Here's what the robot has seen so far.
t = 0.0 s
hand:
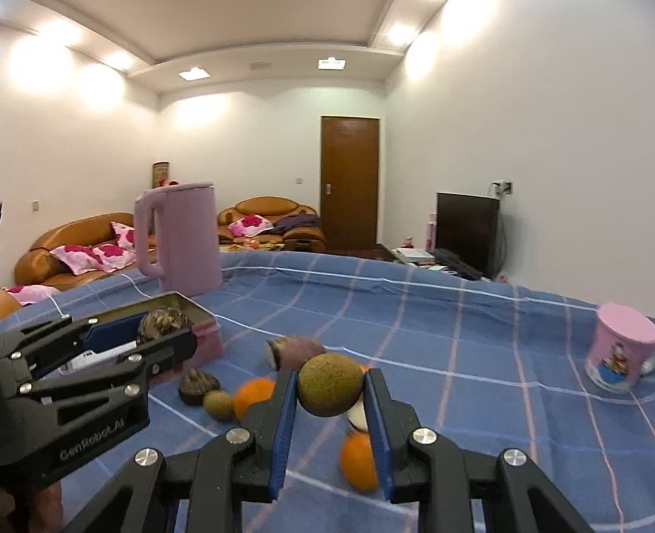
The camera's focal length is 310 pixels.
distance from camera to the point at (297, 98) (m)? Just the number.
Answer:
4.119
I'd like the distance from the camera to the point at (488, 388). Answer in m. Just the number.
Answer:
0.271
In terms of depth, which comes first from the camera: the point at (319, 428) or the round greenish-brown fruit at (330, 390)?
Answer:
round greenish-brown fruit at (330, 390)
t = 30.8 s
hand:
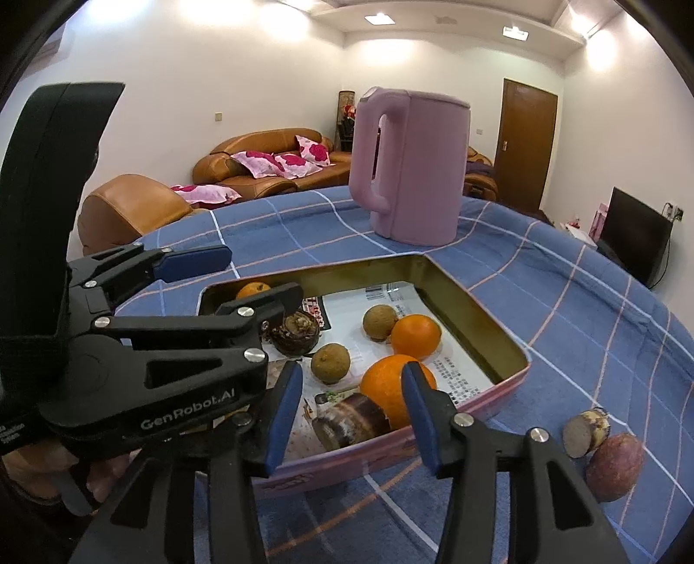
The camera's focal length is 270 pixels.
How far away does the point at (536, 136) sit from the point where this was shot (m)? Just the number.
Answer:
2.677
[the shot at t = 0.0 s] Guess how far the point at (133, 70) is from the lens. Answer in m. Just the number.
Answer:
2.907
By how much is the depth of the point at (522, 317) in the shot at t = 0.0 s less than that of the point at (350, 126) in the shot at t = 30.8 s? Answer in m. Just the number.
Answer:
3.035
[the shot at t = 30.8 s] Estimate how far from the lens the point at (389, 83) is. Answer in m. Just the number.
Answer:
3.173
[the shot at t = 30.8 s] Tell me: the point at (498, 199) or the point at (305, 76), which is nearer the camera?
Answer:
point at (305, 76)
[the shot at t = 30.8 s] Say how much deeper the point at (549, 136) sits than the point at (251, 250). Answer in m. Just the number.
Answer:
2.245
